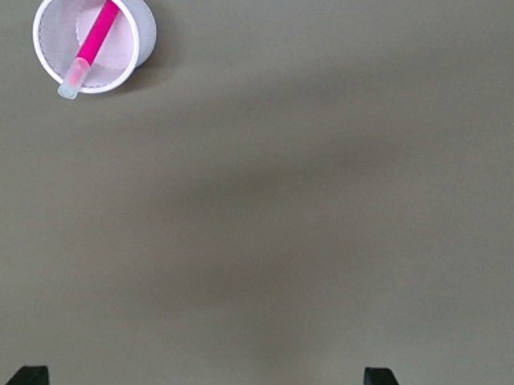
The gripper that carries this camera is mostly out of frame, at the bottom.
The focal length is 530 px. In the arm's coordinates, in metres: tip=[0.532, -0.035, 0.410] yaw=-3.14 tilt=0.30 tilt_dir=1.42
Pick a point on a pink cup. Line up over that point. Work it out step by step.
Pink cup: at (95, 34)
Spot straight below the gripper: (249, 87)
Gap right in the picture ≈ -0.138 m
Gap up in the picture ≈ 0.062 m
Picture right, in the arm's axes = (cos(yaw), sin(yaw)) = (cos(-3.14), sin(-3.14)) = (-1.000, -0.002)
Picture up, in the arm's axes = (-sin(yaw), cos(yaw)) = (0.002, -1.000)
Move = gap right × picture right + gap up × picture up = -0.138 × (-1.000, -0.002) + 0.062 × (0.002, -1.000) = (0.138, -0.062) m
Goal = tip + move = (0.532, -0.035) + (0.138, -0.062) = (0.670, -0.097) m
Length of the move = √(0.138² + (-0.062)²) = 0.151 m
Lined up already (within 0.02 m)? 0.151 ≥ 0.02, so no
